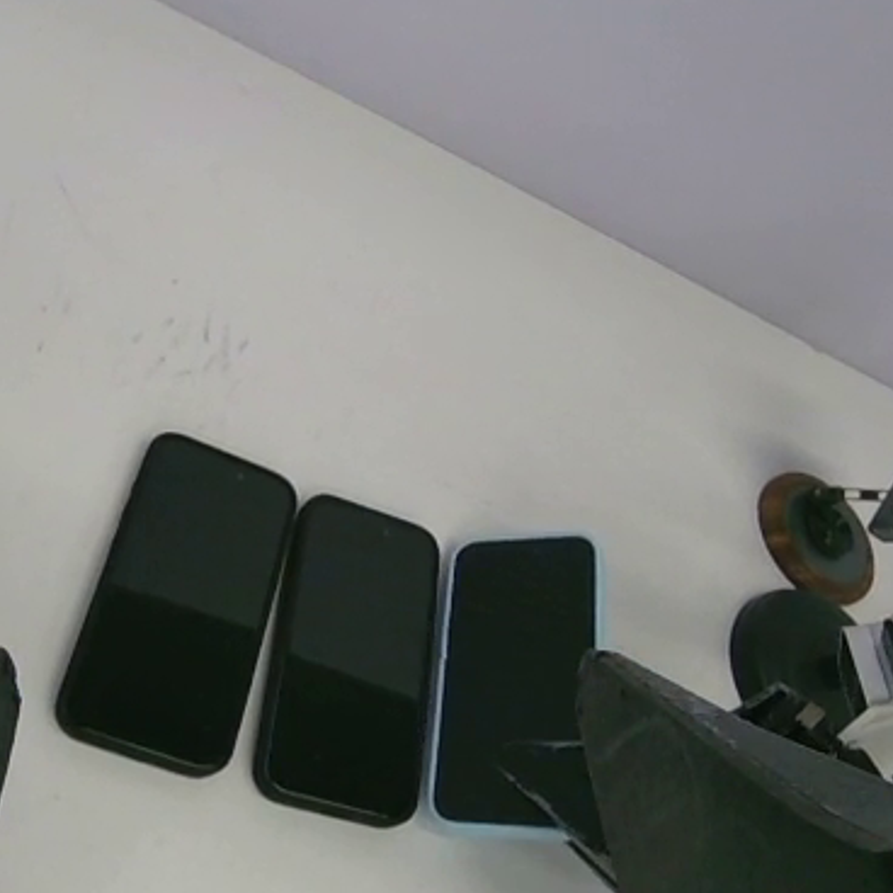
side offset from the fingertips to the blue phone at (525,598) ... right by 10.6 cm
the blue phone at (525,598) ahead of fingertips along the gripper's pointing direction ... 19.4 cm
